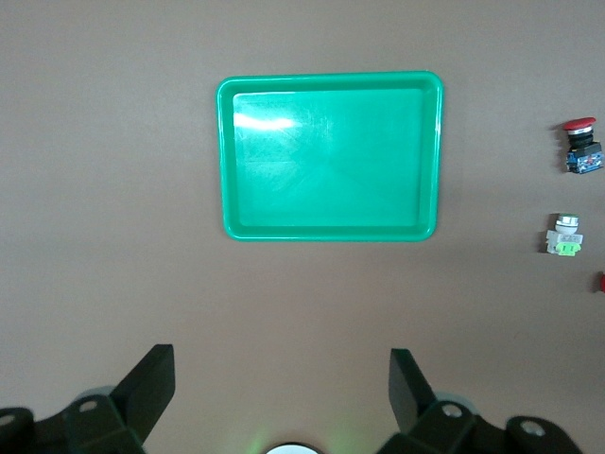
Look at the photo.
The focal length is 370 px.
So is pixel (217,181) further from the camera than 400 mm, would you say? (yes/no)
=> Yes
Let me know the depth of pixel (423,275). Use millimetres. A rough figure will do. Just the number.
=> 618
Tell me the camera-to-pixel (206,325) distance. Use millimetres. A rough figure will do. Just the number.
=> 667
